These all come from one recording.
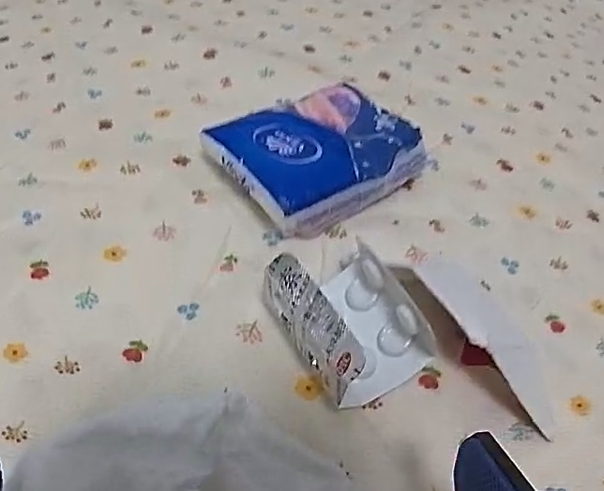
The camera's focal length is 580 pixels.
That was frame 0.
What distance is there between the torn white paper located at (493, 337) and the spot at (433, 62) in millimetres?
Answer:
205 mm
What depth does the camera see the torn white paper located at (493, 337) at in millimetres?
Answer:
154 mm
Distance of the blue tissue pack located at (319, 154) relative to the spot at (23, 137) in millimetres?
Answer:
130 mm
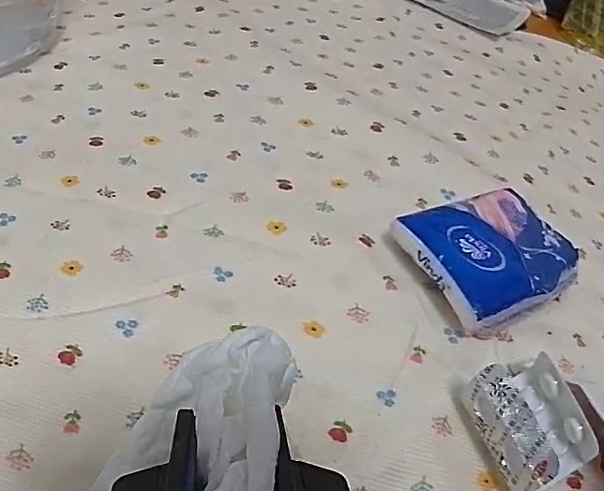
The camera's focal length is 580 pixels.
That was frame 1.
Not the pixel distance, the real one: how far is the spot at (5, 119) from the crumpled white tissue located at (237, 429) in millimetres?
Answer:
225 mm
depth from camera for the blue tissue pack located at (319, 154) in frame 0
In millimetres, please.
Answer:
204 mm
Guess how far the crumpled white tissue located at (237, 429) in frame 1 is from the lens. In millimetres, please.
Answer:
103 mm
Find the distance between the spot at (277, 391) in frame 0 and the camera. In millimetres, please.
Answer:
159 mm
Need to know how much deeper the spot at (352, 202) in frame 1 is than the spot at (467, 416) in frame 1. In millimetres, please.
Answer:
69 mm
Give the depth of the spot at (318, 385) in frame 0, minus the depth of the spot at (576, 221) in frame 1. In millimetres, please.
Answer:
-126 mm
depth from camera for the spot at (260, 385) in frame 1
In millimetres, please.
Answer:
111 mm
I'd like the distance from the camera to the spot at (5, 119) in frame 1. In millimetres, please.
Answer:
255 mm
